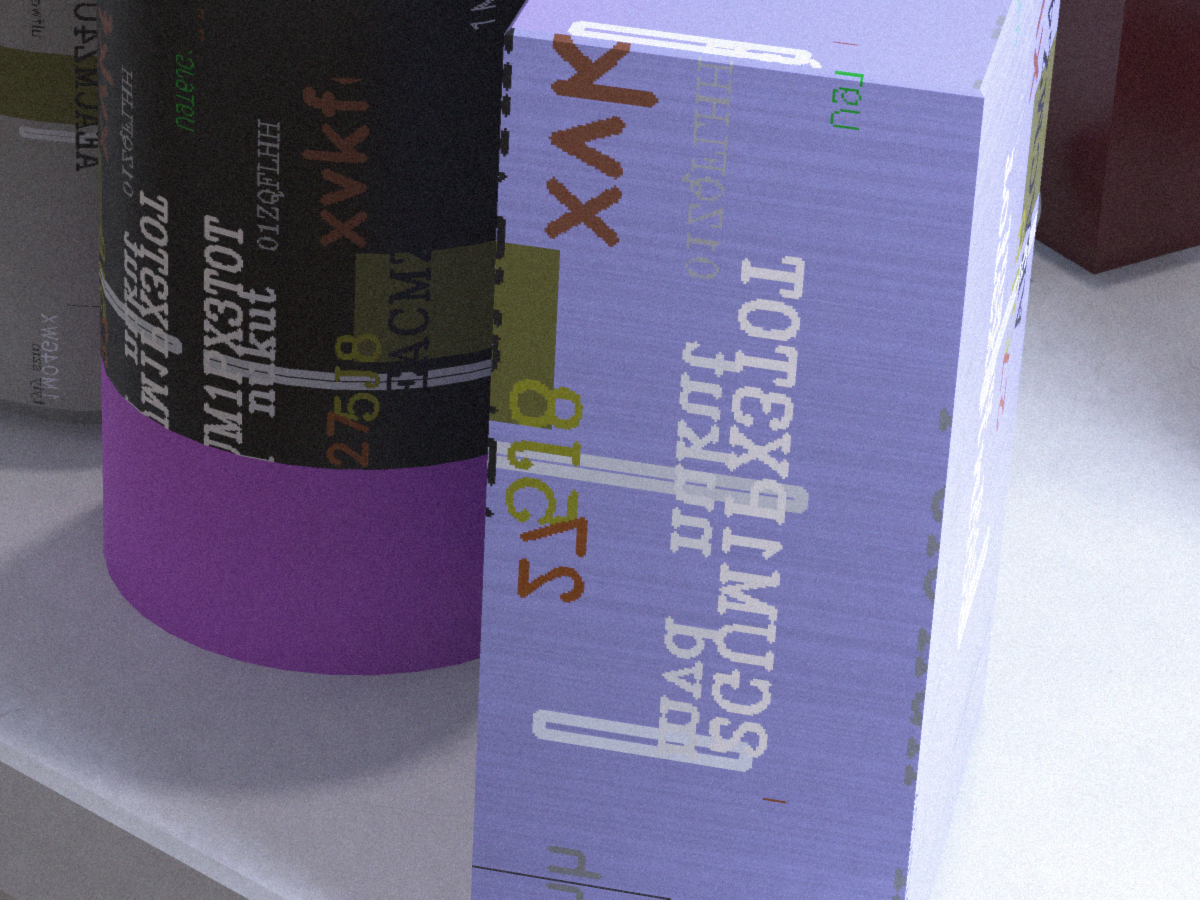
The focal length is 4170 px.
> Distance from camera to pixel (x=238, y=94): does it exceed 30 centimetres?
yes
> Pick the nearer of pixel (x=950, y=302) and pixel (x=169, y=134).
pixel (x=950, y=302)
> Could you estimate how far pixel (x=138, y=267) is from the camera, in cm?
69.0 centimetres
